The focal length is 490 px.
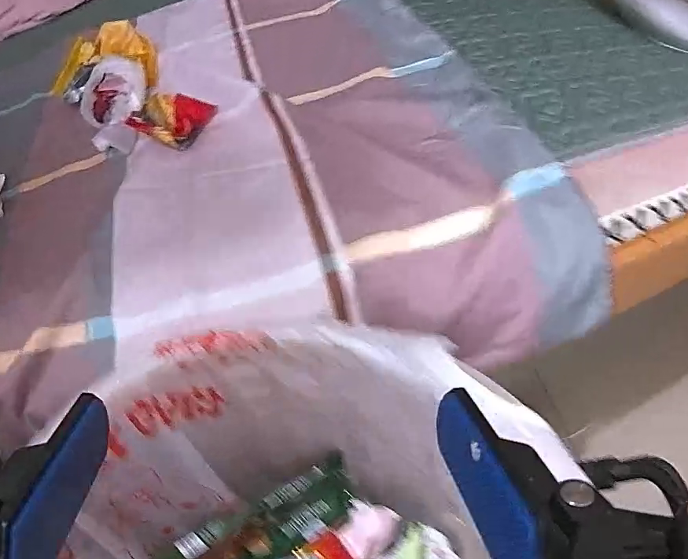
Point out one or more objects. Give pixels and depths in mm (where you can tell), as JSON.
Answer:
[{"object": "white trash bag", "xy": [204, 419], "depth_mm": 247}, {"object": "yellow wrapper", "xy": [115, 45]}, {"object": "red snack packet", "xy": [176, 117], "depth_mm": 390}]

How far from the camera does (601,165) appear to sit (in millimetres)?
369

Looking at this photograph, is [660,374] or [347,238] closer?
[347,238]

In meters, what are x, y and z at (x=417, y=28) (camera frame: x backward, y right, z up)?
(-0.497, 0.092, 0.283)

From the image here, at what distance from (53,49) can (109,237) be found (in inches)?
21.22

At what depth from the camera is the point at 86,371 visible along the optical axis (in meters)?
0.281

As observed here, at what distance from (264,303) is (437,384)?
14.3 cm

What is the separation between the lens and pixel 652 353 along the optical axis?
2.139 ft

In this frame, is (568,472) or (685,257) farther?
(685,257)

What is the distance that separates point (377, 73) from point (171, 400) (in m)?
0.367

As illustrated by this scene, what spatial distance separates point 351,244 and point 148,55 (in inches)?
15.18

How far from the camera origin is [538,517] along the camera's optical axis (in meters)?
0.072

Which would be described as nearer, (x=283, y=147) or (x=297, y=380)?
(x=297, y=380)

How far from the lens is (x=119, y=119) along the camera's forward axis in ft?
1.331

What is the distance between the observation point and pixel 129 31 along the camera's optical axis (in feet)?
1.567

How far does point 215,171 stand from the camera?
378mm

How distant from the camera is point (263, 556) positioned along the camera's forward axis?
26.1cm

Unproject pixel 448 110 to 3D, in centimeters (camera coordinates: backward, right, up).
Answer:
(-40.1, 9.5, 14.6)
